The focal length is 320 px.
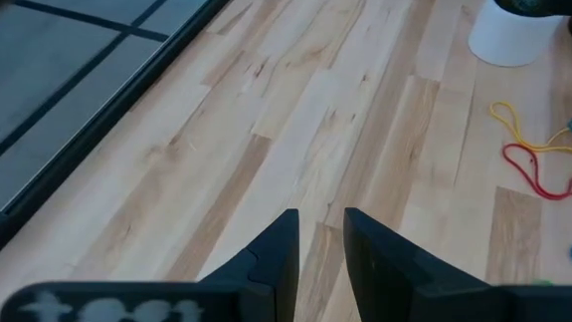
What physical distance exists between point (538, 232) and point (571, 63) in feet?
0.95

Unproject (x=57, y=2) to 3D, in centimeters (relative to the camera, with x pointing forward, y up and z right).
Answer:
(236.1, 113.6, -164.2)

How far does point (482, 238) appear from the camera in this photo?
0.32 metres

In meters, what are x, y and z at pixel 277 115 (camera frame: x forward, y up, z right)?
(0.443, 0.062, -0.012)

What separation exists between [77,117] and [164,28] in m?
0.79

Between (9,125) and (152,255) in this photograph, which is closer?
(152,255)

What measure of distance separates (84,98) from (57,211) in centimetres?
163.1

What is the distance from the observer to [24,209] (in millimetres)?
380

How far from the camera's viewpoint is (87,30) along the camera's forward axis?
2131 millimetres

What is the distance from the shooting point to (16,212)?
1.229ft

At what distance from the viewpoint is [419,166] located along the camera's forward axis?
0.38 metres

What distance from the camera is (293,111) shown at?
0.45 meters

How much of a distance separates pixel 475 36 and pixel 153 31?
203.9cm

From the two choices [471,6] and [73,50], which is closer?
[471,6]

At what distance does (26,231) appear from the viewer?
0.38 metres

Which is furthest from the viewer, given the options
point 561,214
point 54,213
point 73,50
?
point 73,50

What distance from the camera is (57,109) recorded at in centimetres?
172.1

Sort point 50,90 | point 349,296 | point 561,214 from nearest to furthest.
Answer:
point 349,296
point 561,214
point 50,90

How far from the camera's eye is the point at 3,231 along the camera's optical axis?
365 millimetres

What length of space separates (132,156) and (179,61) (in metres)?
0.19

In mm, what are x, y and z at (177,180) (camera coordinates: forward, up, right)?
(397, -25, -132)

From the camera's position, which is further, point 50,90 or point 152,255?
point 50,90

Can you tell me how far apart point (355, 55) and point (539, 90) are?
0.841 ft
